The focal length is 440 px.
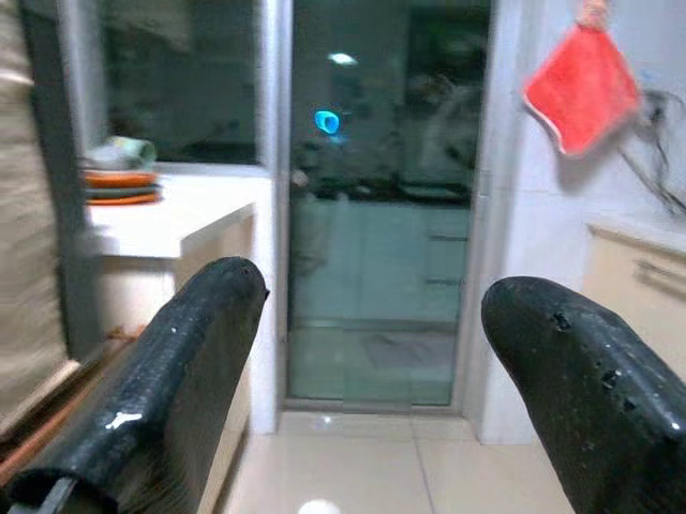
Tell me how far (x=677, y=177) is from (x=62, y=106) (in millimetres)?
1246

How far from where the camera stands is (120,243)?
68.7cm

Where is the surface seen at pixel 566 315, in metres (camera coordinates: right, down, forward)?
(0.038, 0.011, 0.073)

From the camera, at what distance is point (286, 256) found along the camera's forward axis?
4.031 ft

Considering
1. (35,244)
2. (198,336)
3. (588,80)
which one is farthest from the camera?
(588,80)

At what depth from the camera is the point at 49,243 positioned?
470 millimetres

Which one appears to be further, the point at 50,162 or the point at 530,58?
the point at 530,58

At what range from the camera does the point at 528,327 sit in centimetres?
8.1

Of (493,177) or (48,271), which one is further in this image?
(493,177)

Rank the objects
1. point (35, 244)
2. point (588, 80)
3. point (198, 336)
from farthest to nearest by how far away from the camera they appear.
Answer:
point (588, 80) → point (35, 244) → point (198, 336)

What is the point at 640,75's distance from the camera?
3.184 ft

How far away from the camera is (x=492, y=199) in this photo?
1.15m

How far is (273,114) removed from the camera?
3.602 ft

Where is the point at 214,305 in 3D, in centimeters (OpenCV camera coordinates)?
(-2.1, 0.9, 7.5)

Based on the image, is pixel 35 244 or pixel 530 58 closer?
pixel 35 244

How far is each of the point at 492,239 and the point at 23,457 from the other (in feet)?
3.51

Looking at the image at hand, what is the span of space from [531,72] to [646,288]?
0.56 meters

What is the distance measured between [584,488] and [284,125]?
1.13 metres

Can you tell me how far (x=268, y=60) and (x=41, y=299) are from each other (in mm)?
822

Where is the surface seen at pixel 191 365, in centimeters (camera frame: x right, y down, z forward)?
(-2.2, 1.7, 6.4)

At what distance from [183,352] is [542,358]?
0.06 m

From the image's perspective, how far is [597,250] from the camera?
1119 millimetres

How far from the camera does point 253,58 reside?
1.10 metres
